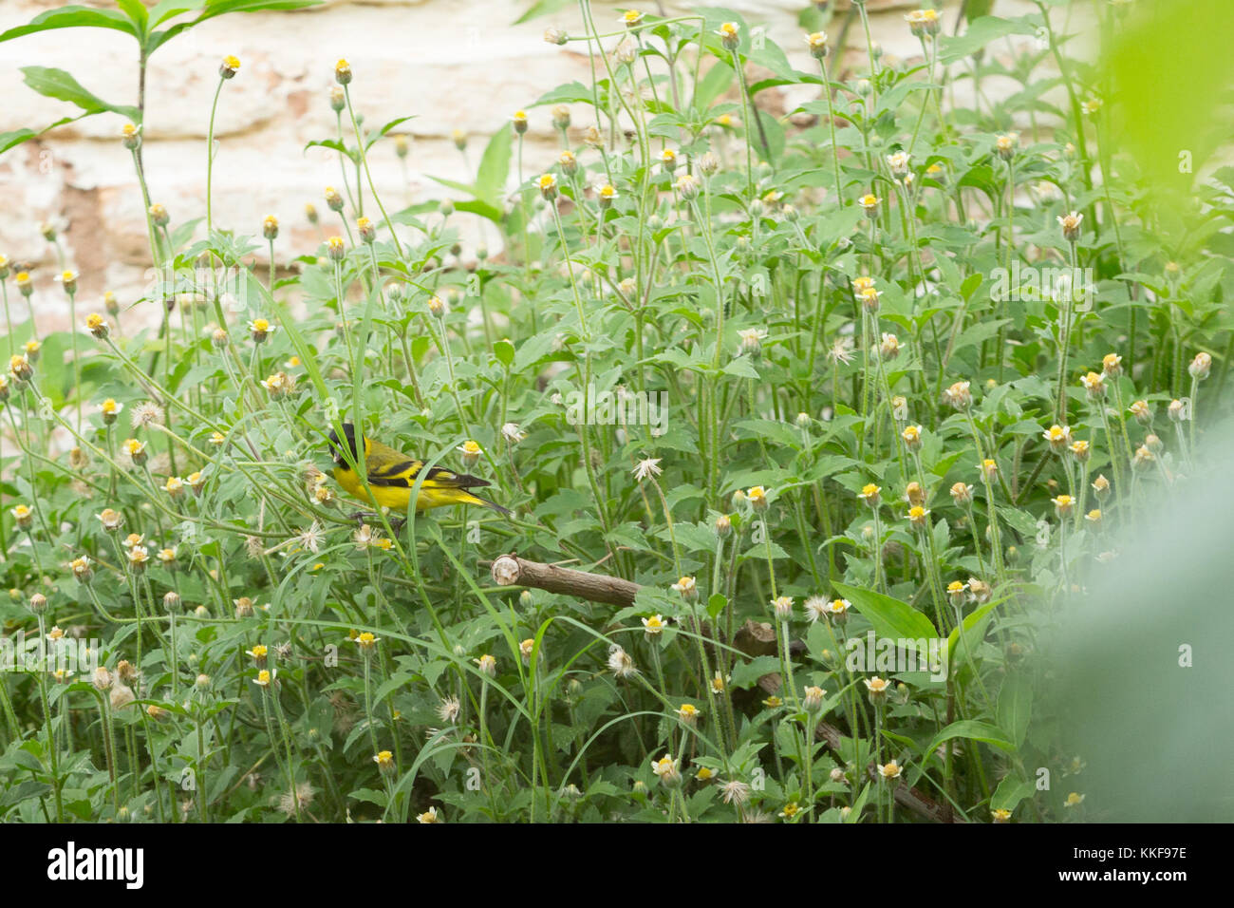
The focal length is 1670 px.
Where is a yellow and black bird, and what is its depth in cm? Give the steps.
Location: (402, 477)
Endpoints: (333, 456), (509, 510)
Size in pixels = sqrt((509 - 333)**2 + (510 - 456)**2) = 184 px
Real size ~ 11.3 cm
Depth = focal length * real size / size in pixels = 1670 * 11.3 / 184 = 102.6 cm
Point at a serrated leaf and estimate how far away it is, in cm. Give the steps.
Location: (888, 614)
Endpoints: (832, 584), (934, 636)
Size in pixels = sqrt((934 - 832)**2 + (636 - 584)**2) = 114 px
Real size ~ 5.6 cm
Depth = focal length * real size / size in pixels = 1670 * 5.6 / 114 = 82.0 cm
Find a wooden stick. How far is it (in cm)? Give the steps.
Location: (743, 641)
Endpoints: (502, 556), (954, 820)
Size in pixels = sqrt((954 - 502)**2 + (820 - 556)**2) = 523 px
Real size ~ 29.5 cm
Depth = focal length * real size / size in pixels = 1670 * 29.5 / 523 = 94.2 cm
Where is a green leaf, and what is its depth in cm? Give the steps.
Location: (72, 91)
Endpoints: (21, 70), (140, 120)
Size in pixels = sqrt((140 - 21)**2 + (120 - 70)**2) = 129 px
Real size ~ 8.4 cm
Depth = focal length * real size / size in pixels = 1670 * 8.4 / 129 = 108.7 cm
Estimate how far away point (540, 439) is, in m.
1.118
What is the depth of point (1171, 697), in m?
0.536
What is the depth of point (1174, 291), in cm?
101.6
